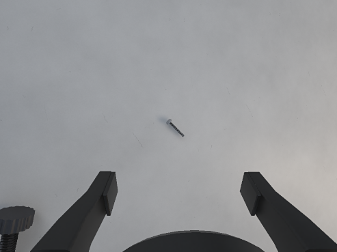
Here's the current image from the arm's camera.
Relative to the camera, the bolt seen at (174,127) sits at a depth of 222 mm.
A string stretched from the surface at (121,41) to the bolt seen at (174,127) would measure 111 mm.
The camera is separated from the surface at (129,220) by 208 mm.
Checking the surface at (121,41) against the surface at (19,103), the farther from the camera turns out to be the surface at (121,41).
